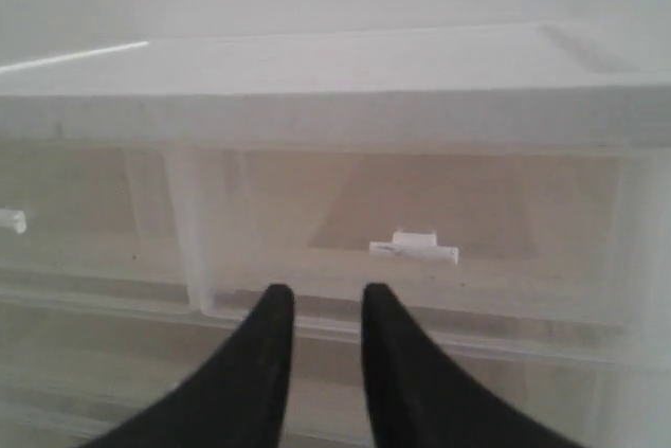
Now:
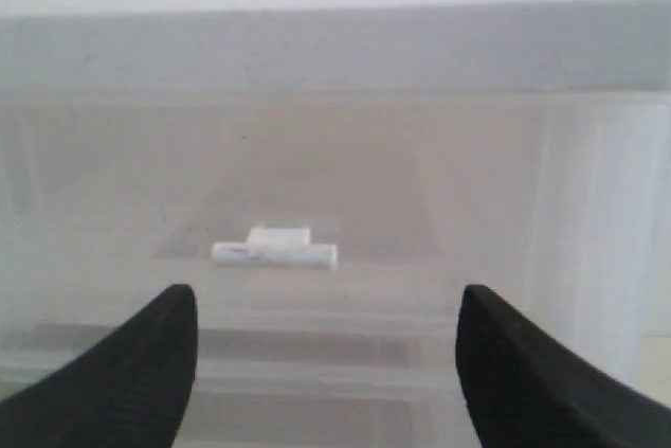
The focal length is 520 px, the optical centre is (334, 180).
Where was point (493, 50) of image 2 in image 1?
[576, 118]
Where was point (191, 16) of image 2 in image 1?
[359, 95]
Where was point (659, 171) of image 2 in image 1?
out of view
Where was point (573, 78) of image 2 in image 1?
[637, 138]
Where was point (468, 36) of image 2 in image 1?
[556, 108]
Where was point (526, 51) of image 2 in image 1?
[601, 119]
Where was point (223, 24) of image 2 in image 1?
[381, 100]
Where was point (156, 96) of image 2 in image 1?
[332, 145]
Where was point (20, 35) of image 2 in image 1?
[248, 107]
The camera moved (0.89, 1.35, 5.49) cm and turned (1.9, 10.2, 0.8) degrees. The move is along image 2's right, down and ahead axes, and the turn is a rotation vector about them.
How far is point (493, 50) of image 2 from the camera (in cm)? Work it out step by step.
Same point in image 1: (576, 118)
Lens distortion: small
Without the rotation = (576, 118) rotated by (-1.9, -10.2, -0.8) degrees = (470, 136)
Shift in y = 136 − 50 = 86 px
Pixels from centre = 136 − 180 = -44 px
Depth = (focal length × move down − pixels from centre × move ahead) ÷ shift = (520 × 1.35 − (-44) × 5.49) ÷ 86 = (702 − (-241.56)) ÷ 86 = 943.56 ÷ 86 = 11.0 cm
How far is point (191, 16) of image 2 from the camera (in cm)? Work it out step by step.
Same point in image 1: (359, 95)
Lens distortion: small
Without the rotation = (359, 95) rotated by (-1.9, -10.2, -0.8) degrees = (265, 112)
Shift in y = 112 − 16 = 96 px
Pixels from centre = 112 − 180 = -68 px
Depth = (focal length × move down − pixels from centre × move ahead) ÷ shift = (520 × 1.35 − (-68) × 5.49) ÷ 96 = (702 − (-373.32)) ÷ 96 = 1075.32 ÷ 96 = 11.2 cm
